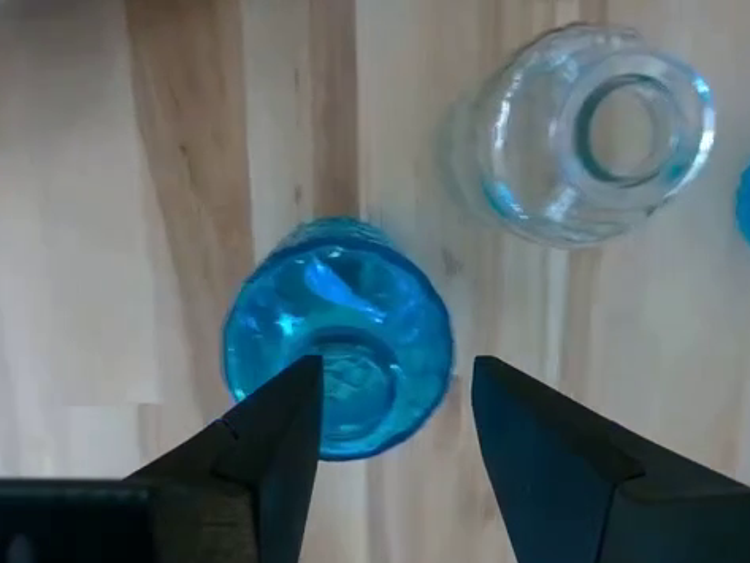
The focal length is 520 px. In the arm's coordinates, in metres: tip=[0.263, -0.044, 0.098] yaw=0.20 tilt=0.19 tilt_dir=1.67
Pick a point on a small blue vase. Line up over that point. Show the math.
Small blue vase: at (340, 337)
Where the gripper would land: (398, 356)
Offset right in the image ≈ -0.014 m
Offset up in the image ≈ 0.006 m
Image right, in the arm's axes = (cos(yaw), sin(yaw)) = (cos(0.20), sin(0.20)) = (0.980, 0.199)
Image up, in the arm's axes = (-sin(yaw), cos(yaw)) = (-0.199, 0.980)
Move = offset right * image right + offset up * image up = -0.014 * (0.980, 0.199) + 0.006 * (-0.199, 0.980) = (-0.015, 0.003) m
Goal = tip + move = (0.263, -0.044) + (-0.015, 0.003) = (0.248, -0.041) m
Distance to move = sqrt((-0.015)^2 + 0.003^2) = 0.015 m
Lined up before moving (within 0.02 m)? 0.015 < 0.02, so yes
